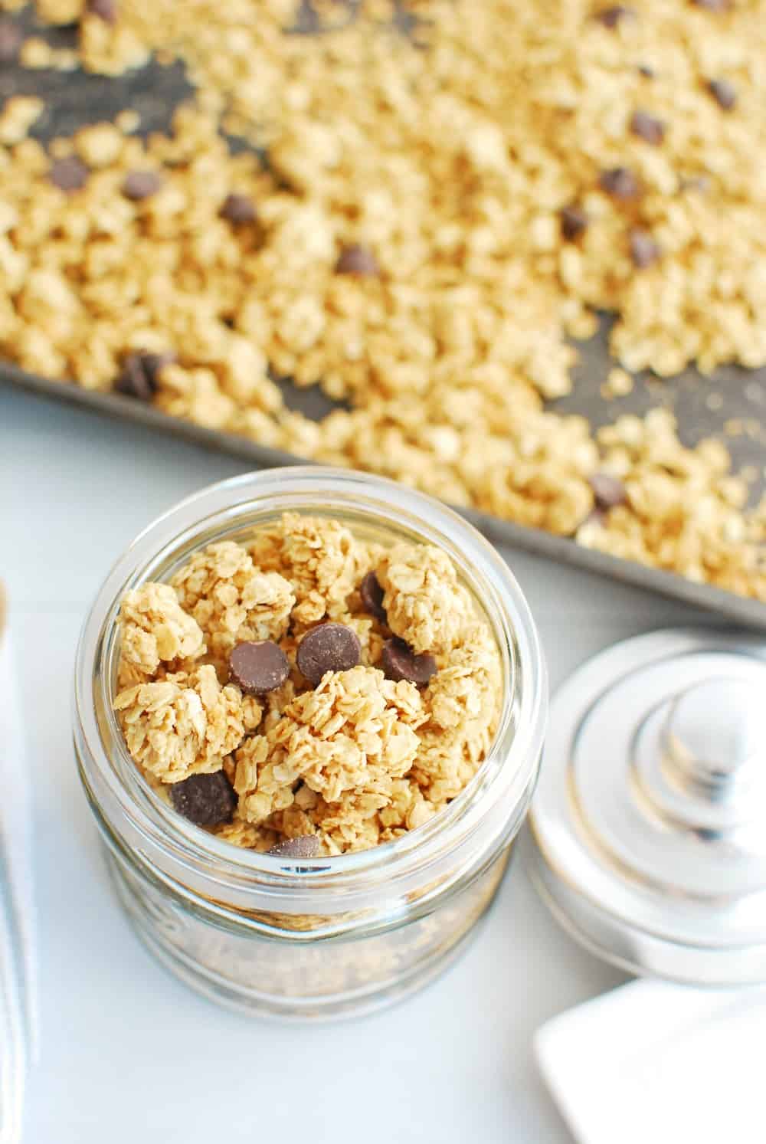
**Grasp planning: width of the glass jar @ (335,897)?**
roughly 3.1 inches

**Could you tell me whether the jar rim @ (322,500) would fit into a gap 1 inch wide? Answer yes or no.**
No

